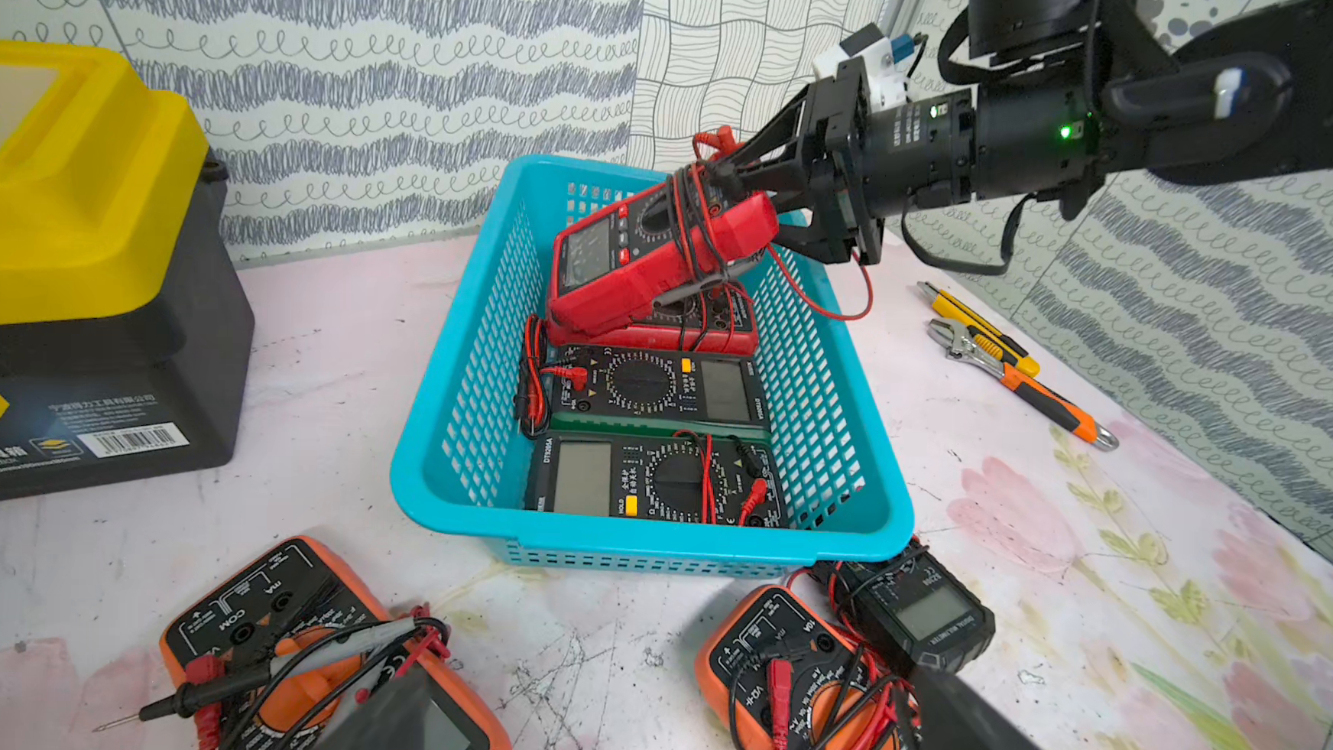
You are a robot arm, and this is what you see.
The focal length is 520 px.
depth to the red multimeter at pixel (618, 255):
0.37 m
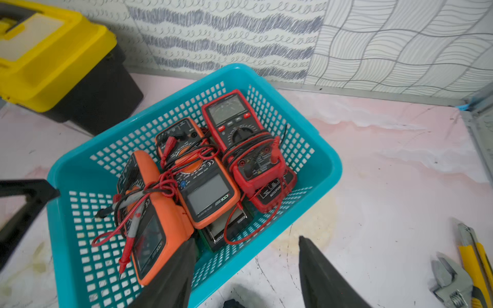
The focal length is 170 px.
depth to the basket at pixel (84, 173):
0.27 m
